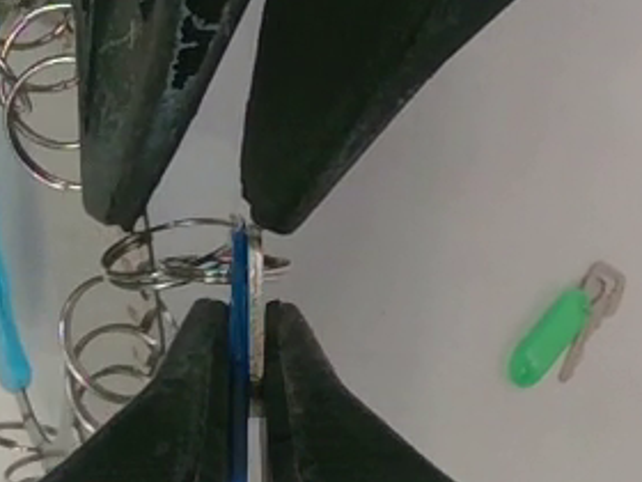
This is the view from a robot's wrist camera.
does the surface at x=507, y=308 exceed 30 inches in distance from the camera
No.

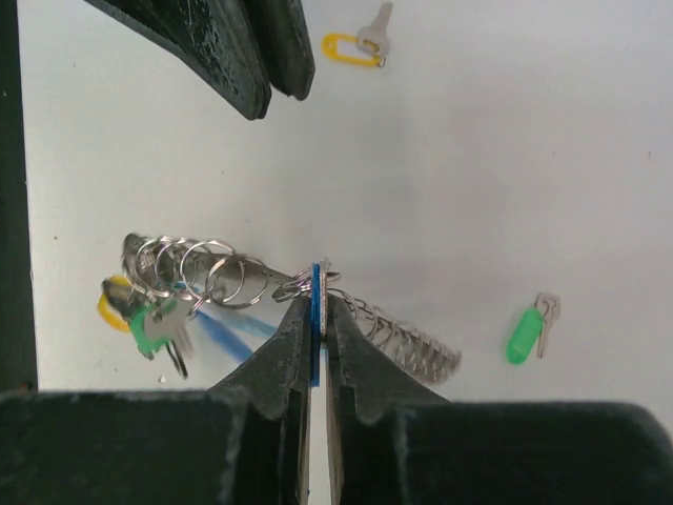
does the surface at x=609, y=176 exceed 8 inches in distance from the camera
Yes.

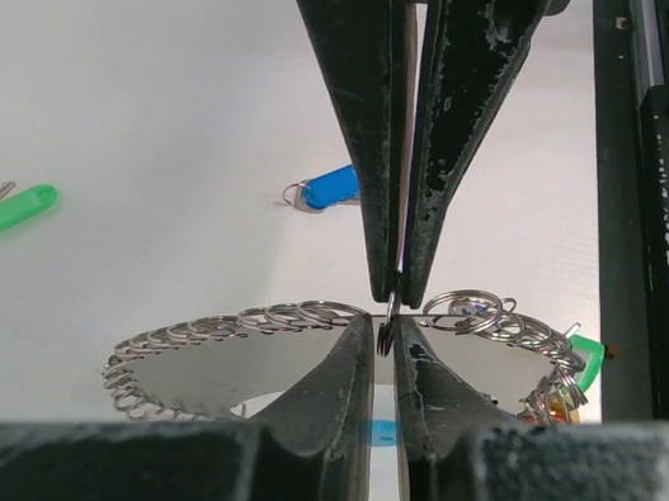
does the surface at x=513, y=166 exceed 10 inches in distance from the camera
Yes.

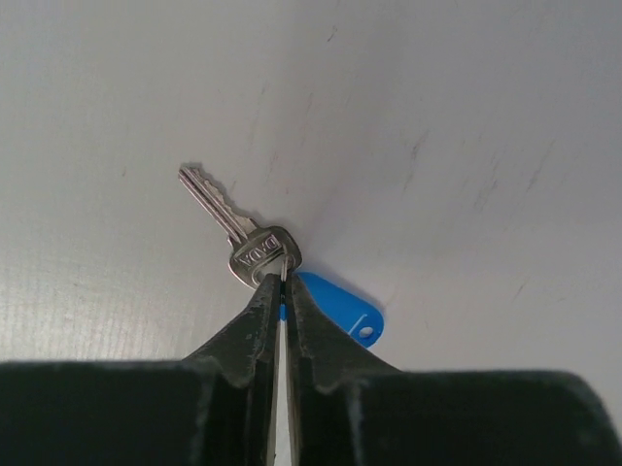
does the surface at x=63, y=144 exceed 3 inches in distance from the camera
Yes.

